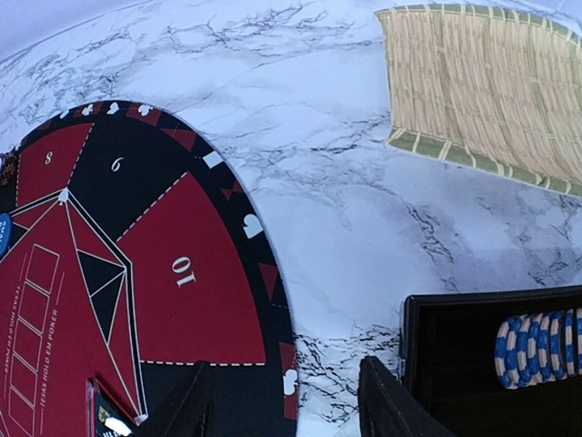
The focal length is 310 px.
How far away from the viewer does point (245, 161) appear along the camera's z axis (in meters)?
0.211

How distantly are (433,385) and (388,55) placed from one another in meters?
0.200

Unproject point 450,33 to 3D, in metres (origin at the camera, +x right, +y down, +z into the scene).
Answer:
(0.127, -0.139, 0.187)

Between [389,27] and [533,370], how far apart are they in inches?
9.27

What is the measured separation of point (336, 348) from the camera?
0.543 ft

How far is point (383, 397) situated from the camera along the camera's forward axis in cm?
7.0

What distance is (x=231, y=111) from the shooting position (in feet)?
0.746

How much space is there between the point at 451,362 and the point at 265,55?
0.254 metres

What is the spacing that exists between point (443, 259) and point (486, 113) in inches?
4.15

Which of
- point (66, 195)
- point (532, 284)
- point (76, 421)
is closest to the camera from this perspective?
point (532, 284)

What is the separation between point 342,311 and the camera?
17.1cm

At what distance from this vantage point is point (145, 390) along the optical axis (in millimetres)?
174

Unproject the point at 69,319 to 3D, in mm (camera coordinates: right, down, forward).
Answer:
(-170, 81, 201)

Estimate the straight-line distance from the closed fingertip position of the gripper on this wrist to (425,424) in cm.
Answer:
4.9

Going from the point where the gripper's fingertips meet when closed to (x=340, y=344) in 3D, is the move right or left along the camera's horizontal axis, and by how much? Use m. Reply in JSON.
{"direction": "right", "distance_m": 0.031}

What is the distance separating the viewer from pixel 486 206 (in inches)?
6.72

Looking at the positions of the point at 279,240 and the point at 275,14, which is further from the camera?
the point at 275,14

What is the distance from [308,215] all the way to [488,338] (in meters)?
0.126

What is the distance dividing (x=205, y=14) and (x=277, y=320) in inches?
11.93

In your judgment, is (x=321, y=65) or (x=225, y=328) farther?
(x=321, y=65)

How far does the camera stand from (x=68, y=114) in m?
0.276

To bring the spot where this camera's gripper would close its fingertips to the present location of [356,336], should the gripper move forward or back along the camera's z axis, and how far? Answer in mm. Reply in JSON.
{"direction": "forward", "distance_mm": 72}

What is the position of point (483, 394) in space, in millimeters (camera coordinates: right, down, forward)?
(101, 90, 119)

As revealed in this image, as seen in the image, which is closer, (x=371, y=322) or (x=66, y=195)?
(x=371, y=322)

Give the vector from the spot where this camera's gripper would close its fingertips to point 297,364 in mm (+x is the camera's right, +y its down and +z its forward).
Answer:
(7, 32, 72)

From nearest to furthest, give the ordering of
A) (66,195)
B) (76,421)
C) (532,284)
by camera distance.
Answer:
(532,284) < (76,421) < (66,195)

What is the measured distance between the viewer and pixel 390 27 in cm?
19.1
